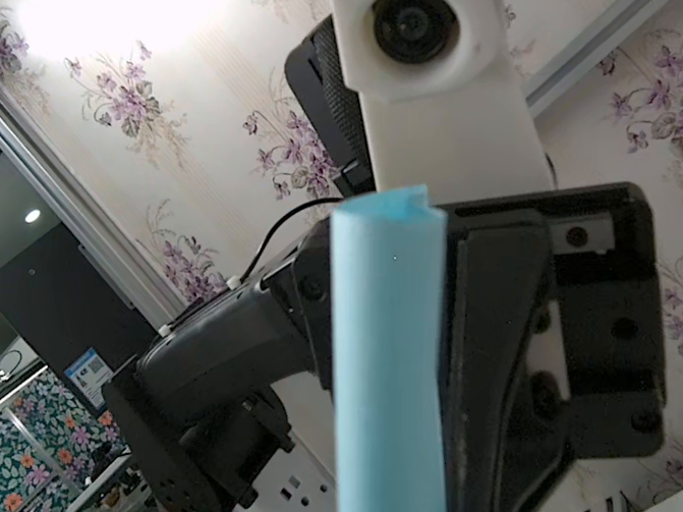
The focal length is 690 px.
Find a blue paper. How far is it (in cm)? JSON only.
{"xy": [386, 231], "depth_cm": 6.8}
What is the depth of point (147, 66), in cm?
78.2
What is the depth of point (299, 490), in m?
0.480
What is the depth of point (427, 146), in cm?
18.2
